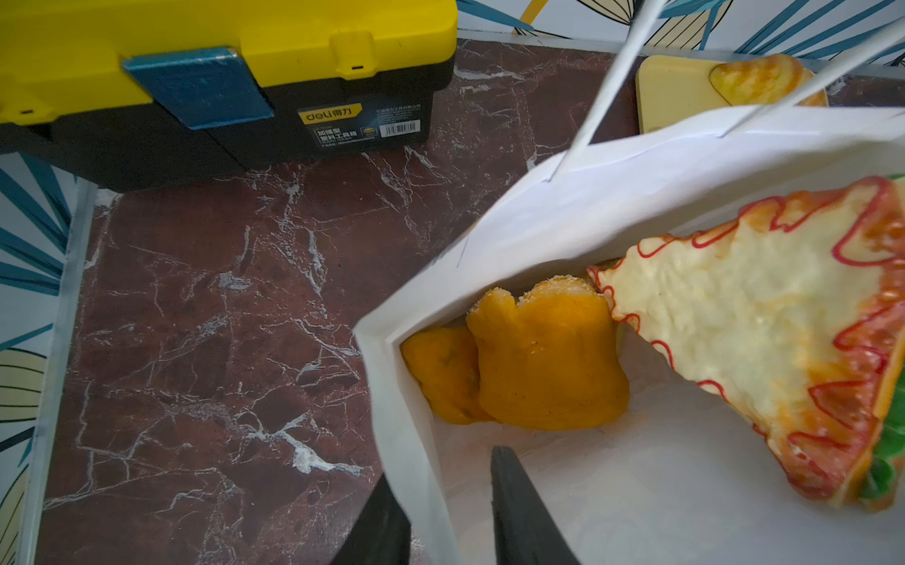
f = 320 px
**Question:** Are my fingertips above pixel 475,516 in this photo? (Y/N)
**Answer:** Y

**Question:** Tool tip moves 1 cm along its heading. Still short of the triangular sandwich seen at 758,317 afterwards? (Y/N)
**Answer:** Y

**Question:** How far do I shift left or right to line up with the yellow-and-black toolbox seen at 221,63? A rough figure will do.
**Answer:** 0.15 m to the left

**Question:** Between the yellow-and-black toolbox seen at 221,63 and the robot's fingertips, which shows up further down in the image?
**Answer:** The robot's fingertips

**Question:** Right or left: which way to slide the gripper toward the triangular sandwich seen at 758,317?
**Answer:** Right

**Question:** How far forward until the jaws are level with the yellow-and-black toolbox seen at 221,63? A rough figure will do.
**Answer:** 0.17 m

